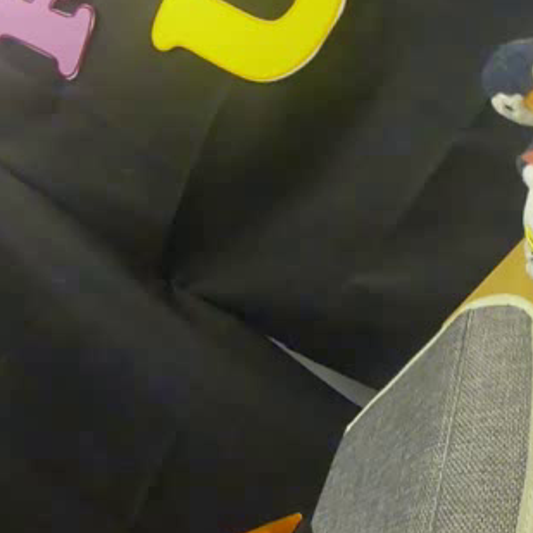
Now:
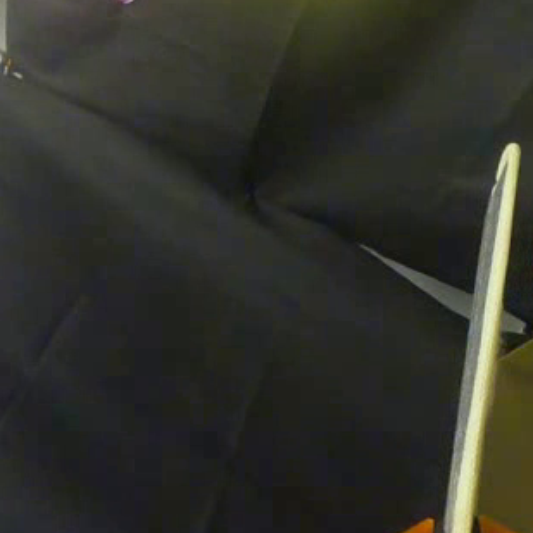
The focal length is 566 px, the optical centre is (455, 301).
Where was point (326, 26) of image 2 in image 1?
[243, 117]
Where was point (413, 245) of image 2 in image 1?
[316, 339]
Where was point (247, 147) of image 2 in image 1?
[166, 231]
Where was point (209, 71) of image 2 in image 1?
[136, 155]
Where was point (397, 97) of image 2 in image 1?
[302, 190]
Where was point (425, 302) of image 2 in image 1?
[327, 394]
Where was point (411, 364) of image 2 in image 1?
[308, 448]
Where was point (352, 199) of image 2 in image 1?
[260, 287]
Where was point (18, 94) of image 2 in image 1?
out of view
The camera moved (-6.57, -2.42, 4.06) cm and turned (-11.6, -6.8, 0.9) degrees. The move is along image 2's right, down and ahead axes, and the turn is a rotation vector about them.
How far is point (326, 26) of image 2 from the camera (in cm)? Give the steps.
In image 1: (243, 117)
Lens distortion: too large to triangulate
Depth by eye: about 76.6 cm
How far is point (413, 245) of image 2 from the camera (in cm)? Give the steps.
In image 1: (316, 339)
Lens distortion: too large to triangulate
Depth by eye: about 112.0 cm
